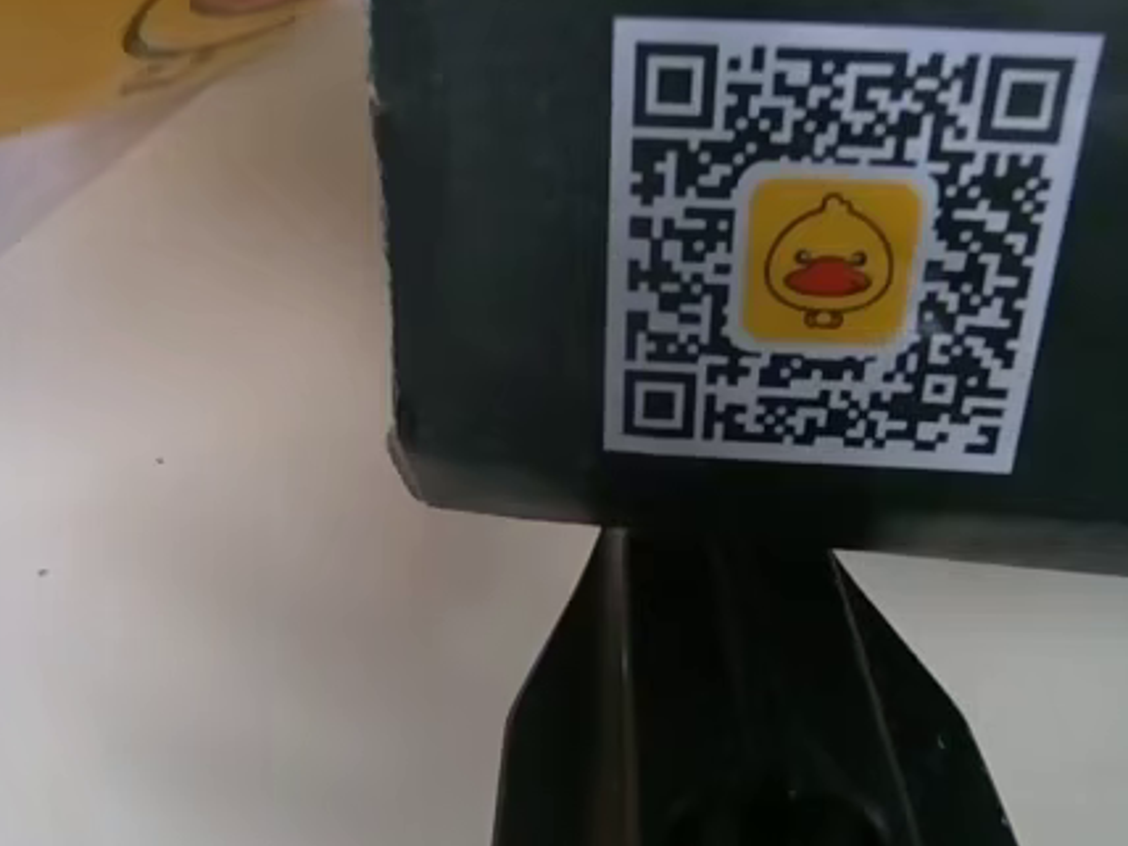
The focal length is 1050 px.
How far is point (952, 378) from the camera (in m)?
0.06
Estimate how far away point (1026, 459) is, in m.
0.06
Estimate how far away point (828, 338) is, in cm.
5.8
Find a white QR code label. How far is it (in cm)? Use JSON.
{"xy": [842, 196], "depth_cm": 5.5}
